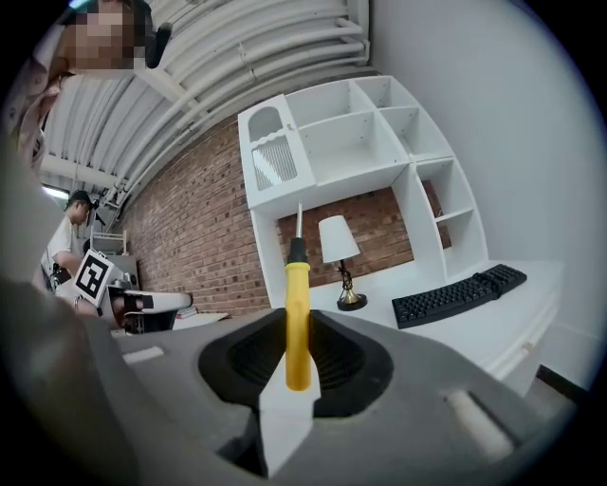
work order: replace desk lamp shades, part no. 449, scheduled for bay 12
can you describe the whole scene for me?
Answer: it's a fisheye view of a room with a brick wall, a plain pale wall and white pipes along the ceiling. a white desk with a hutch holds a small lamp and a black keyboard, and a gripper in front has a yellow-handled tool. people are off to the left, near a black and white square marker.
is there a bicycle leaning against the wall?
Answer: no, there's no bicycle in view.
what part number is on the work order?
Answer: part no. 449
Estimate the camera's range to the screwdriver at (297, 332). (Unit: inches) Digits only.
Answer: 3.9
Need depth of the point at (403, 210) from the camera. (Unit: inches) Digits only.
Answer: 24.8
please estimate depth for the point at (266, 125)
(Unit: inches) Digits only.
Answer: 24.0
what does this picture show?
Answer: a gripper holds up a yellow and black screwdriver in front of a white desk with shelves, in a room with a brick wall.
